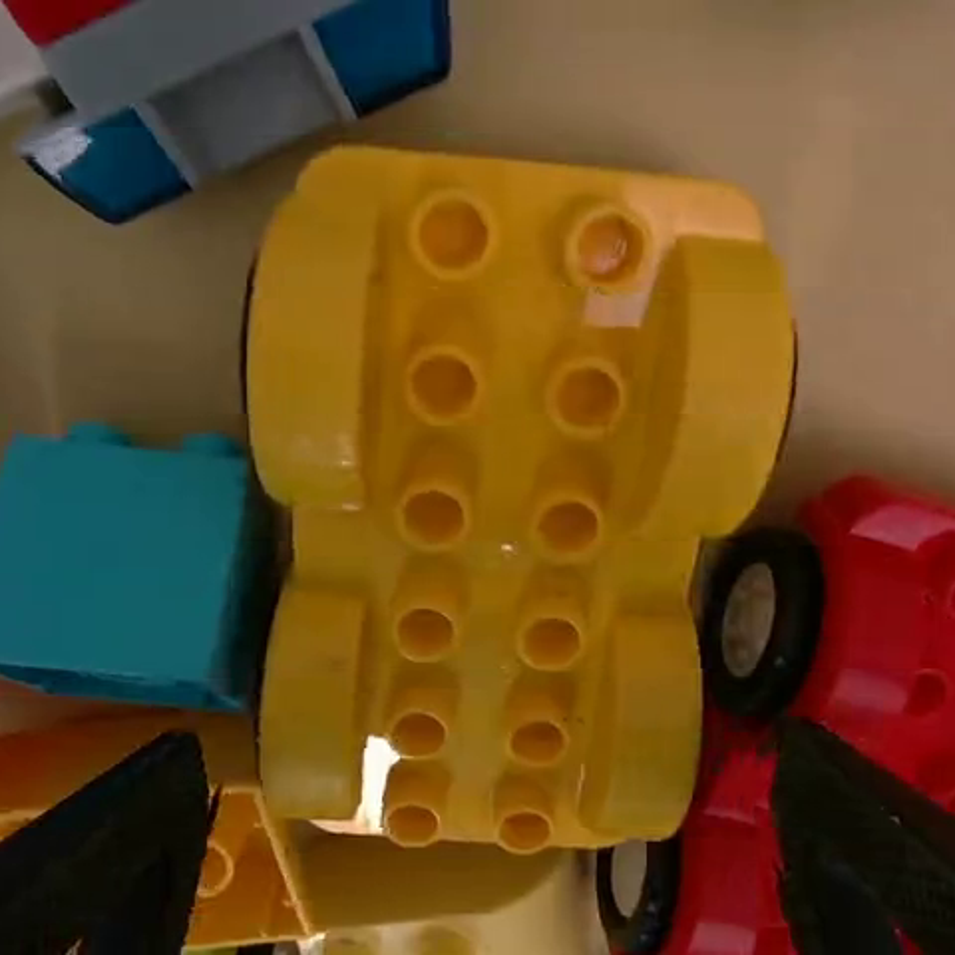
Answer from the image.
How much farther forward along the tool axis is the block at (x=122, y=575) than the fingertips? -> 0.010 m
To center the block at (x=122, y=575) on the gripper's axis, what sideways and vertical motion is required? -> 0.045 m to the left; 0.021 m up
